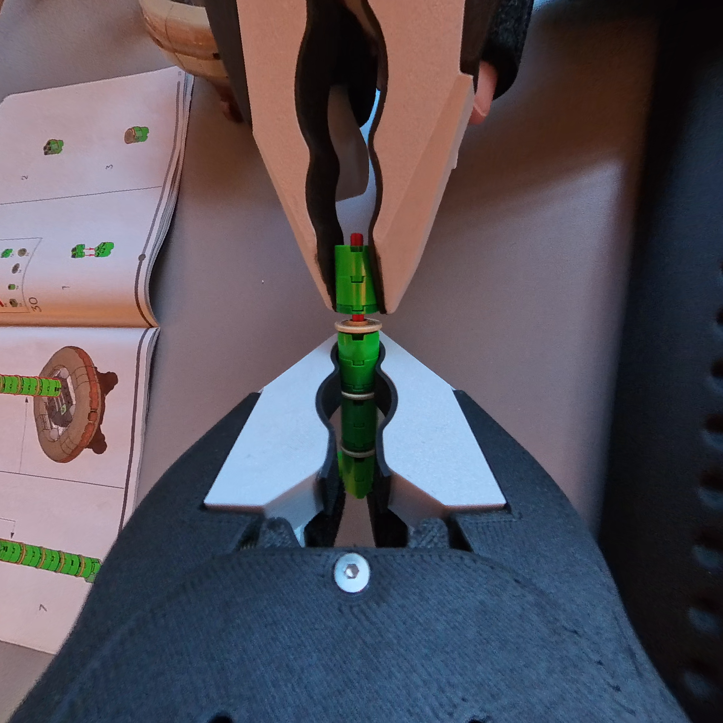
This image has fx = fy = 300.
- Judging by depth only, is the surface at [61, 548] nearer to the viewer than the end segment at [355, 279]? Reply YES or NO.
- NO
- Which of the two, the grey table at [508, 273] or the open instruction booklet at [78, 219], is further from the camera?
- My answer is the open instruction booklet.
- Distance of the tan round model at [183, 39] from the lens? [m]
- Maybe 0.155 m.
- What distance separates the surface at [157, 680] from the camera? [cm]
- Roughly 4.0 cm from the viewpoint.
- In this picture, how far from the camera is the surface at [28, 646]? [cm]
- The camera is 18.0 cm from the surface at [28, 646].
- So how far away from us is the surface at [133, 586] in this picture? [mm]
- About 52 mm from the camera.
